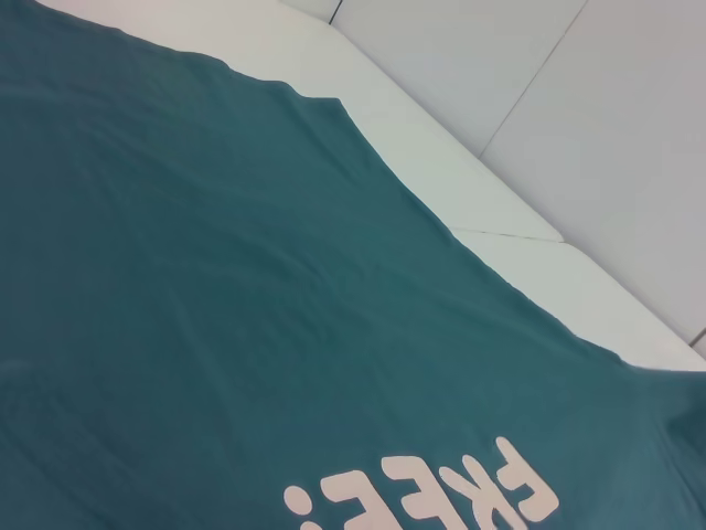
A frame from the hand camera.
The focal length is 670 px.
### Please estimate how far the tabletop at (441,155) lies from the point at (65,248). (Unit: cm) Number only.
63.0

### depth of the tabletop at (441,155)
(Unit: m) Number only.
0.883

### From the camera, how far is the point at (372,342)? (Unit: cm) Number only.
40.9

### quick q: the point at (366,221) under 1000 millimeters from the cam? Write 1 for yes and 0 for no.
1

